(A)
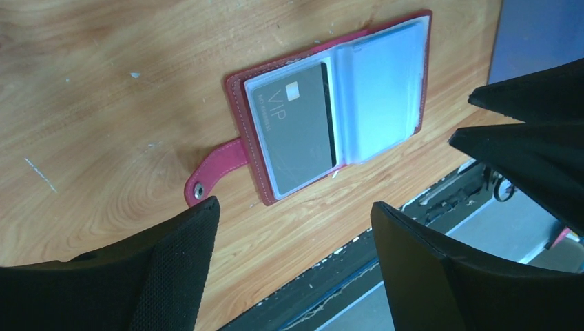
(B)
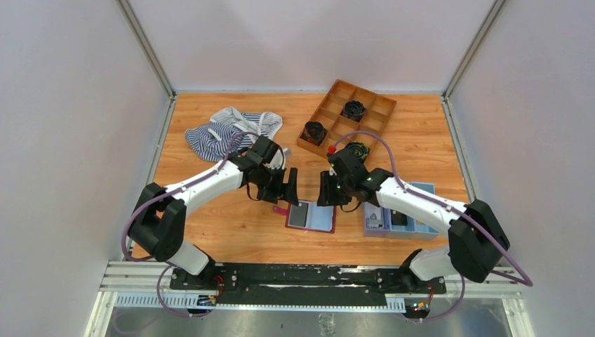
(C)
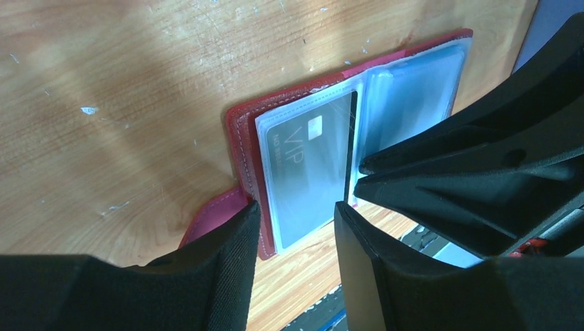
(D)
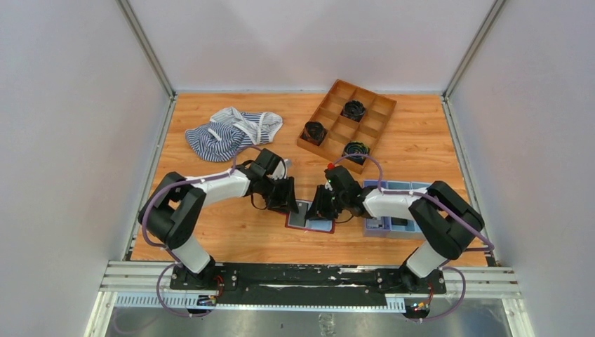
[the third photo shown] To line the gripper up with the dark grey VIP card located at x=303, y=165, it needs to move 3 millimeters right.
